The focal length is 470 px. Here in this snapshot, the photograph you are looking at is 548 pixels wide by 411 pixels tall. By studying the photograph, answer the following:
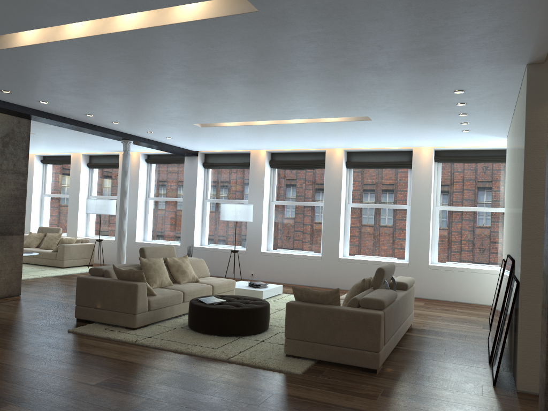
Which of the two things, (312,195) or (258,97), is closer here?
(258,97)

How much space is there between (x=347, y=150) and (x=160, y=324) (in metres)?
5.83

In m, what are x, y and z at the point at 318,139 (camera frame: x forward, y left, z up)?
(9.08, -0.86, 1.25)

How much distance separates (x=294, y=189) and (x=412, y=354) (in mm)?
6110

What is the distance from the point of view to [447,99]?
5.73 metres

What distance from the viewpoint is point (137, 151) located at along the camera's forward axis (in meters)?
12.2

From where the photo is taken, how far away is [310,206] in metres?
10.8

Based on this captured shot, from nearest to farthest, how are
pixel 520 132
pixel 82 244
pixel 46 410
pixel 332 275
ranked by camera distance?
pixel 46 410
pixel 520 132
pixel 332 275
pixel 82 244

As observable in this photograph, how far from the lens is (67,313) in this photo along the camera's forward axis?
261 inches

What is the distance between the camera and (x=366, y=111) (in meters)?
6.53

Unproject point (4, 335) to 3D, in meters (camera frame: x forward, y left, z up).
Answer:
(5.39, 3.06, -1.47)

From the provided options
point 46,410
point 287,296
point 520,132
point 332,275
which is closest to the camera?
point 46,410

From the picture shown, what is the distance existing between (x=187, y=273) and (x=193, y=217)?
14.5 feet

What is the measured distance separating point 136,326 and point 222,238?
595cm

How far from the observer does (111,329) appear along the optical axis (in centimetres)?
575

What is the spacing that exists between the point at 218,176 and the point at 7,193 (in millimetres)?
5226

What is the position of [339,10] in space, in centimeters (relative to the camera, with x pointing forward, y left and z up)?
(344, -47, 141)

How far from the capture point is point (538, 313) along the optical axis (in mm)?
4260

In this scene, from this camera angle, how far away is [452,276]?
30.3 feet

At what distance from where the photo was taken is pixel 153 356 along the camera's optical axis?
4864 millimetres

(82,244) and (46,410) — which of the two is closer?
(46,410)

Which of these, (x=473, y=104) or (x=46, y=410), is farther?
(x=473, y=104)

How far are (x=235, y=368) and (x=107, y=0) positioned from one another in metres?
3.38
